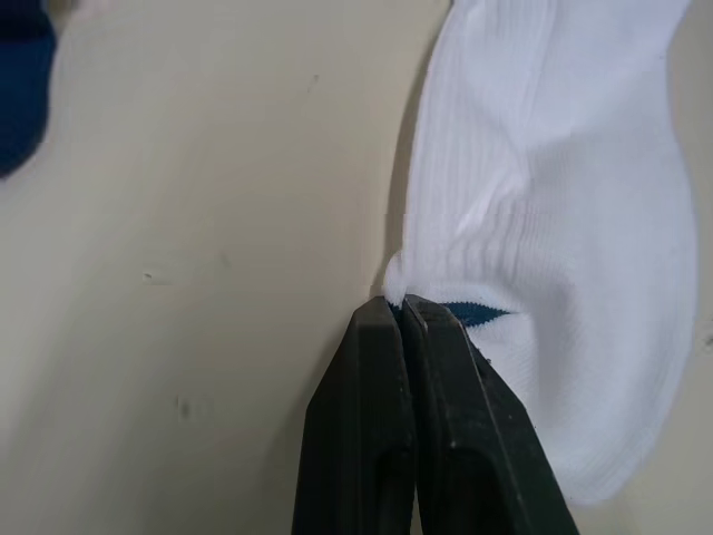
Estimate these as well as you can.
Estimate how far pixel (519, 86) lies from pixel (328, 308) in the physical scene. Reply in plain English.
The Euclidean distance from pixel (328, 308) to pixel (519, 86) measures 89mm.
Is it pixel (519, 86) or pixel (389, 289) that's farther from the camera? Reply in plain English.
Between pixel (519, 86) and pixel (389, 289), the more distant from the lens is pixel (519, 86).
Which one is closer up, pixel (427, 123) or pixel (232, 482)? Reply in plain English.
Of pixel (427, 123) and pixel (232, 482), nearest the camera position is pixel (232, 482).
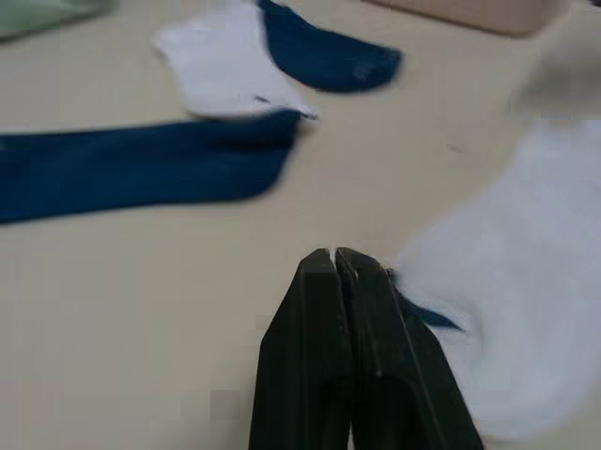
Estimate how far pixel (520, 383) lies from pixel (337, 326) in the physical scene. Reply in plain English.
The Euclidean distance from pixel (337, 326) to pixel (520, 383) measures 106mm.
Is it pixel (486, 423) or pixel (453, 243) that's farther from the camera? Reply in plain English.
Between pixel (486, 423) and pixel (453, 243), the more distant from the lens is pixel (453, 243).
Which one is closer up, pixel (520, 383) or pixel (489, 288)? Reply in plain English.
Of pixel (520, 383) and pixel (489, 288), nearest the camera position is pixel (520, 383).
